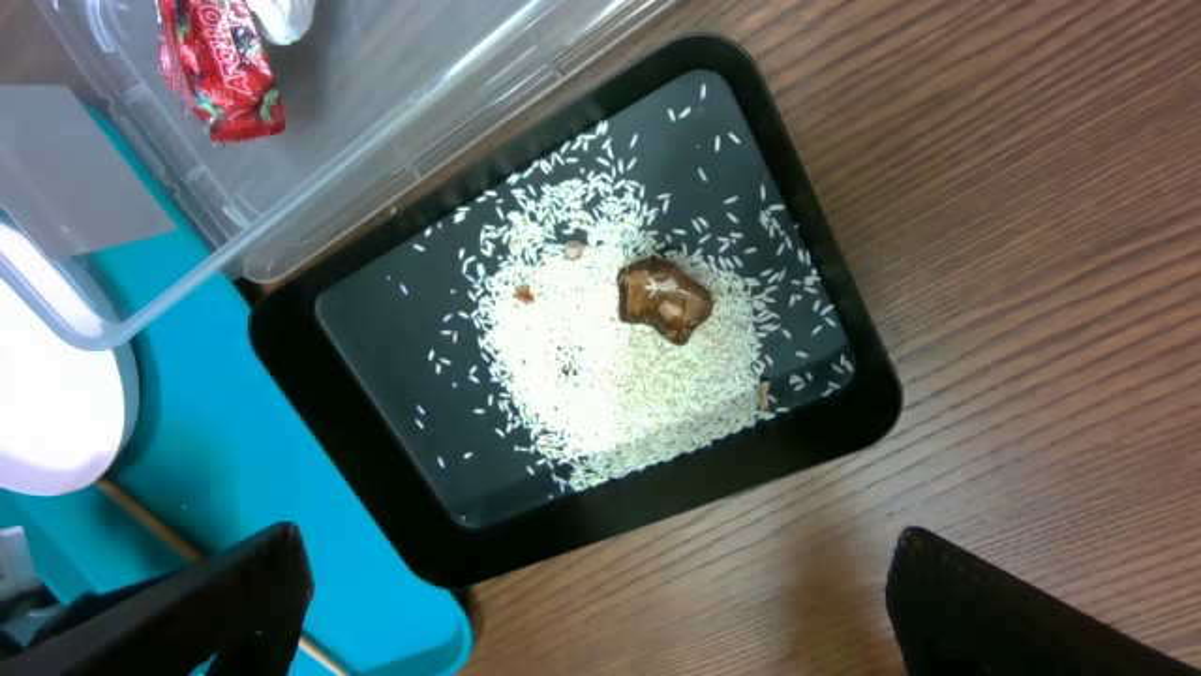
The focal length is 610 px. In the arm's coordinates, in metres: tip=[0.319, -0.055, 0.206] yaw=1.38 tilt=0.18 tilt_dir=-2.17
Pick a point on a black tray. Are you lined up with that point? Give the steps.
Black tray: at (460, 547)
Spot straight below the gripper: (669, 261)
Error right in the picture ~ -0.114 m
Error up in the picture ~ -0.178 m
Picture right, in the arm's axes = (cos(yaw), sin(yaw)) = (cos(1.38), sin(1.38)) = (0.190, 0.982)
Picture up, in the arm's axes = (-sin(yaw), cos(yaw)) = (-0.982, 0.190)
Move = error right * picture right + error up * picture up = -0.114 * (0.190, 0.982) + (-0.178) * (-0.982, 0.190) = (0.153, -0.146) m
Goal = tip + move = (0.319, -0.055) + (0.153, -0.146) = (0.472, -0.201) m
Distance to move = sqrt(0.153**2 + (-0.146)**2) = 0.211 m
Lined up (within 0.02 m)? 0.211 >= 0.02, so no
